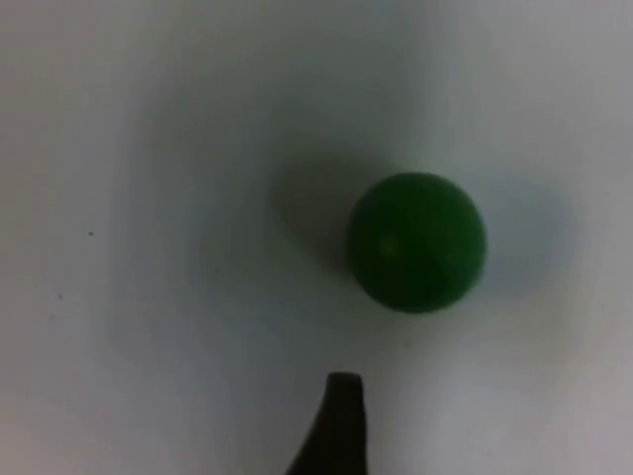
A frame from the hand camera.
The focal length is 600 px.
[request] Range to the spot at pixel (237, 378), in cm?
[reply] 21.3 centimetres
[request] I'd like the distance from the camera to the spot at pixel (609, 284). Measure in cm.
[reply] 20.6 centimetres
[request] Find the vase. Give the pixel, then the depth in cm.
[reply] not visible
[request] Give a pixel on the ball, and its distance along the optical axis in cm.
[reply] (416, 241), 16.9 centimetres
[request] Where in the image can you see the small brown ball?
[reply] small brown ball not found
